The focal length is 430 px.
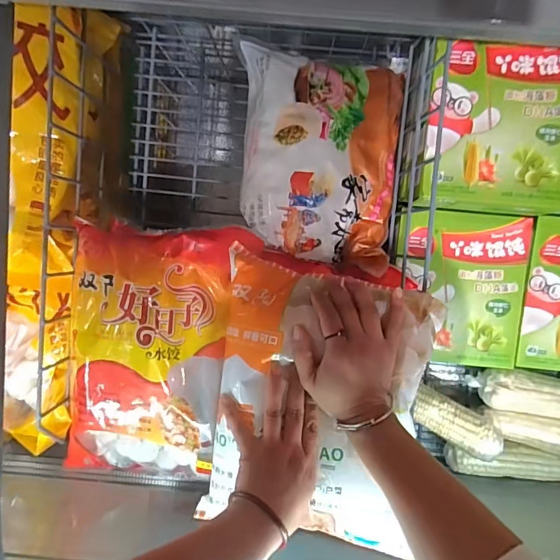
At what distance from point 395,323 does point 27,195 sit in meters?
0.448

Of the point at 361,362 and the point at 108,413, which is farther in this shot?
the point at 108,413

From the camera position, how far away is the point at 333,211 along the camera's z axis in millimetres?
547

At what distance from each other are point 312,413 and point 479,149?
359 millimetres

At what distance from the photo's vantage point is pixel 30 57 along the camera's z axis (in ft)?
1.554

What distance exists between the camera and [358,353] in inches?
16.19

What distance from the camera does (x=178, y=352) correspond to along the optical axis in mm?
488

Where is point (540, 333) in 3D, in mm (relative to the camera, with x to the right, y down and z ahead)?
(356, 74, 585)

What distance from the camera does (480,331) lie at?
0.583 meters

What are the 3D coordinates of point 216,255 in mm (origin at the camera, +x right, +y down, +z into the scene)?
(-75, -29, 504)

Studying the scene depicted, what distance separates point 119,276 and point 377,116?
14.59 inches

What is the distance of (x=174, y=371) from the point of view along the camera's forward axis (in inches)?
19.11

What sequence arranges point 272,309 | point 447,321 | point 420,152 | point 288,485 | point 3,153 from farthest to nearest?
point 447,321, point 420,152, point 272,309, point 288,485, point 3,153

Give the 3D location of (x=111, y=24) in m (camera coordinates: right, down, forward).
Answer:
(-0.217, -0.329, 0.551)

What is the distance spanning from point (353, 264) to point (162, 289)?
0.802 ft

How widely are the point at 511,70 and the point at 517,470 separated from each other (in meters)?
0.533

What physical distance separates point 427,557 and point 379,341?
0.180 m

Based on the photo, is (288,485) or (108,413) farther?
(108,413)

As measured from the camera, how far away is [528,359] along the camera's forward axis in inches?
23.28

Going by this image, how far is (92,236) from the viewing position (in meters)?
0.519

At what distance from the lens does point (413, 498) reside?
14.06 inches

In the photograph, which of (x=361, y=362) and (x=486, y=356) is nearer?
(x=361, y=362)

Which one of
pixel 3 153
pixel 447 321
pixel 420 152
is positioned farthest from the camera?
pixel 447 321
